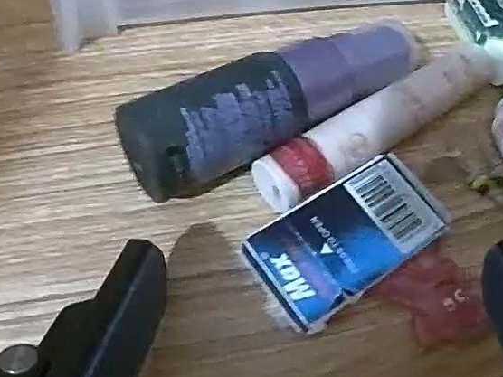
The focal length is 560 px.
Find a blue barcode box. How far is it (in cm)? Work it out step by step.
Location: (352, 233)
Edges: (317, 193), (375, 282)
Apparent size = √((375 − 317)² + (282 − 193)²) = 106 px
Physical size ≈ 2.7 cm
Distance from the camera = focal length × physical size ÷ apparent size = 560 × 2.7 ÷ 106 = 14.3 cm
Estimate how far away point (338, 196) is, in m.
0.141
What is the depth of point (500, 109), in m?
0.171
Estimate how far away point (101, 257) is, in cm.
12.8
